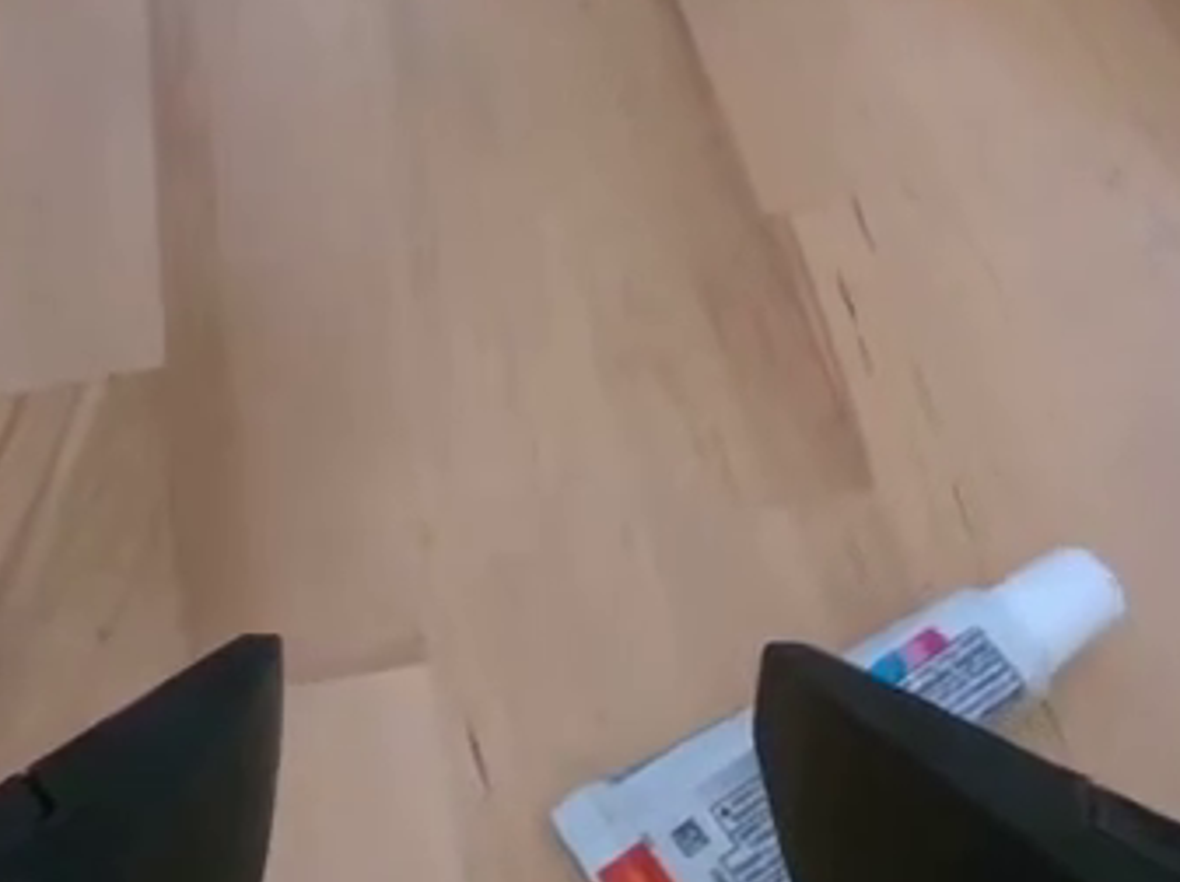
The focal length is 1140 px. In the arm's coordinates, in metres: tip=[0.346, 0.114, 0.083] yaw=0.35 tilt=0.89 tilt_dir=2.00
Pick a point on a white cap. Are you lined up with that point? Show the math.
White cap: at (1062, 600)
Going straight down, the gripper lands at: (551, 879)
Offset right in the image ≈ 0.088 m
Offset up in the image ≈ 0.040 m
Image right, in the arm's axes = (cos(yaw), sin(yaw)) = (cos(0.35), sin(0.35)) = (0.939, 0.343)
Image up, in the arm's axes = (-sin(yaw), cos(yaw)) = (-0.343, 0.939)
Move = offset right × image right + offset up × image up = 0.088 × (0.939, 0.343) + 0.040 × (-0.343, 0.939) = (0.069, 0.068) m
Goal = tip + move = (0.346, 0.114) + (0.069, 0.068) = (0.415, 0.182) m
Distance to move = √(0.069² + 0.068²) = 0.097 m
Lined up (within 0.02 m)? 0.097 ≥ 0.02, so no
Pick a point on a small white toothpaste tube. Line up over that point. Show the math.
Small white toothpaste tube: at (667, 827)
Going straight down, the gripper lands at: (551, 879)
Offset right in the image ≈ 0.019 m
Offset up in the image ≈ 0.007 m
Image right, in the arm's axes = (cos(yaw), sin(yaw)) = (cos(0.35), sin(0.35)) = (0.939, 0.343)
Image up, in the arm's axes = (-sin(yaw), cos(yaw)) = (-0.343, 0.939)
Move = offset right × image right + offset up × image up = 0.019 × (0.939, 0.343) + 0.007 × (-0.343, 0.939) = (0.015, 0.013) m
Goal = tip + move = (0.346, 0.114) + (0.015, 0.013) = (0.361, 0.127) m
Distance to move = √(0.015² + 0.013²) = 0.01985 m
Lined up before the move (within 0.02 m)? 0.01985 < 0.02, so yes
